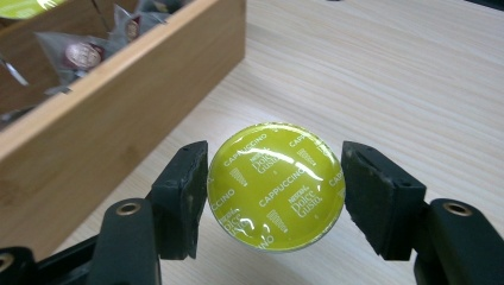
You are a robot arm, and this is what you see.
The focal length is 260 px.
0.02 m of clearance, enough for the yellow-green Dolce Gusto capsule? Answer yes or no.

No

